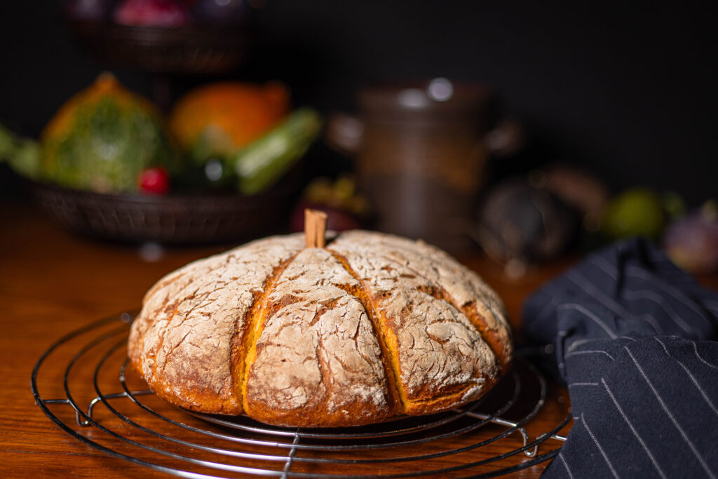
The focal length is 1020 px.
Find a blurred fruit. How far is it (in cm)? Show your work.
Location: (104, 139)
Endpoints: (41, 152), (163, 127)
Span in the image = sqrt((163 - 41)^2 + (152 - 127)^2) = 125 px
Actual span ≈ 12.1 cm
Depth = focal length * actual span / span in the image = 1020 * 12.1 / 125 = 98.7 cm
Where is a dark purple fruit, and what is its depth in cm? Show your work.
Location: (525, 223)
Endpoints: (478, 219), (577, 228)
Span in the image = sqrt((577 - 478)^2 + (228 - 219)^2) = 99 px
Actual span ≈ 10.1 cm
Depth = focal length * actual span / span in the image = 1020 * 10.1 / 99 = 104.1 cm
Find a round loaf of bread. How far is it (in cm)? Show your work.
Location: (321, 331)
Endpoints: (131, 336), (507, 328)
Span in the image = sqrt((507 - 131)^2 + (336 - 328)^2) = 376 px
Actual span ≈ 24.9 cm
Depth = focal length * actual span / span in the image = 1020 * 24.9 / 376 = 67.5 cm
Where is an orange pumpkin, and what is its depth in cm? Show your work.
Location: (227, 116)
Endpoints: (172, 132), (289, 97)
Span in the image = sqrt((289 - 172)^2 + (132 - 97)^2) = 122 px
Actual span ≈ 12.7 cm
Depth = focal length * actual span / span in the image = 1020 * 12.7 / 122 = 106.2 cm
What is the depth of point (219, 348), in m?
0.662
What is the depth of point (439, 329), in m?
0.678
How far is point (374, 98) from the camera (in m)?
1.018
